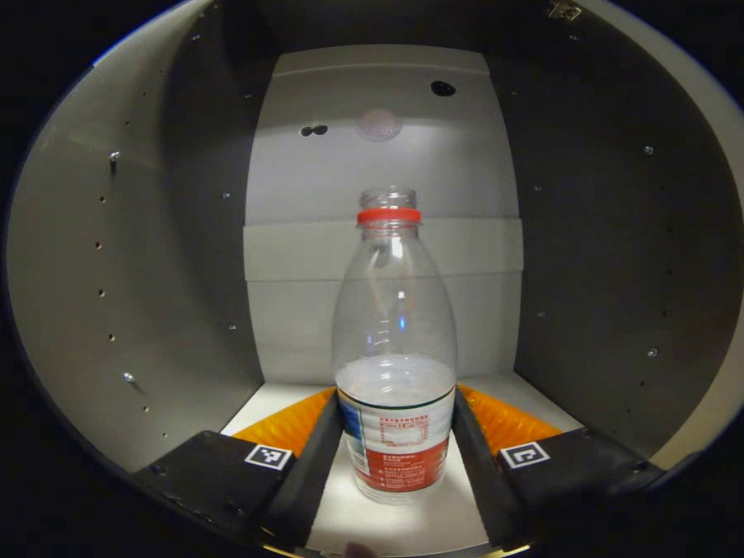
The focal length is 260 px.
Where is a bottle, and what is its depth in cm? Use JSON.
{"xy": [394, 350], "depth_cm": 9.9}
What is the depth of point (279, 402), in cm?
26.2
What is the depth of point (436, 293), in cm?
11.0
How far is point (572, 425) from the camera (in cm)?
17.2
